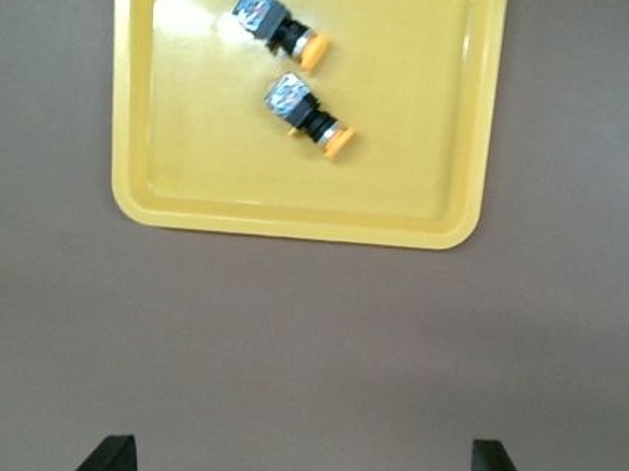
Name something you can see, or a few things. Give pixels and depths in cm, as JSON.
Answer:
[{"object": "yellow tray", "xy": [432, 81], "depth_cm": 51.7}]

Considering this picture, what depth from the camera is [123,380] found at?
57.6 centimetres

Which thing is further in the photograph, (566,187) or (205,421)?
(205,421)

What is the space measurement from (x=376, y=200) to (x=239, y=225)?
129 millimetres

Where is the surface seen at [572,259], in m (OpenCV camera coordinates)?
(0.249, 0.023, 0.535)

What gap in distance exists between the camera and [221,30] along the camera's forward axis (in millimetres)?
519

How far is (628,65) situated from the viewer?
50.5 cm

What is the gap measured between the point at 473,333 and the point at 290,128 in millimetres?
264

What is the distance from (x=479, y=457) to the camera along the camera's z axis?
0.449ft

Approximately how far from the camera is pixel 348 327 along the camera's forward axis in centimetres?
55.6

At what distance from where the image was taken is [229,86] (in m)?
0.526

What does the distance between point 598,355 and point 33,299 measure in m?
0.560

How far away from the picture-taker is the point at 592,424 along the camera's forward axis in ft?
1.836

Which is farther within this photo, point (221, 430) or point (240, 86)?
point (221, 430)

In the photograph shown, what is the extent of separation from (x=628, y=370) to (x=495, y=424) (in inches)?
5.64

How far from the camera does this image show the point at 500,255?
1.765 ft

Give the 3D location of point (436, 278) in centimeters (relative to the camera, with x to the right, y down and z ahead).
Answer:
(11.8, 4.2, 54.4)
